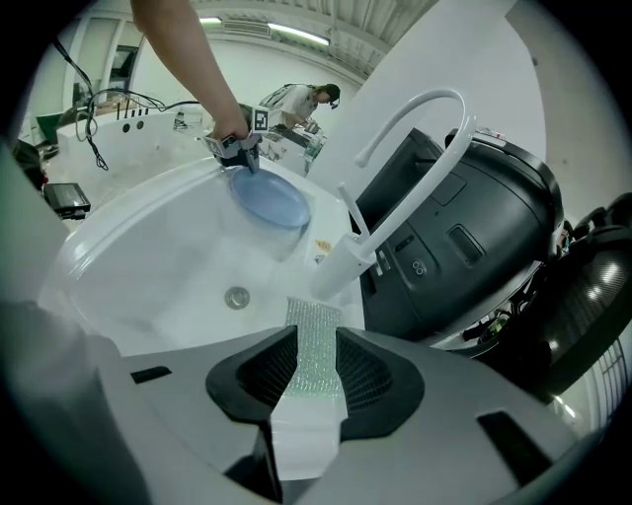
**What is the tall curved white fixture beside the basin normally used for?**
Running water into the basin

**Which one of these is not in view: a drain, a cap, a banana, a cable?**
Banana

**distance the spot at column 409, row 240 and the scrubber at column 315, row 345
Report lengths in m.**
0.497 m

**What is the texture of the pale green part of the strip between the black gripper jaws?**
Rough and mesh-like

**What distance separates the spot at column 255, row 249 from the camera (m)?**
0.412 m

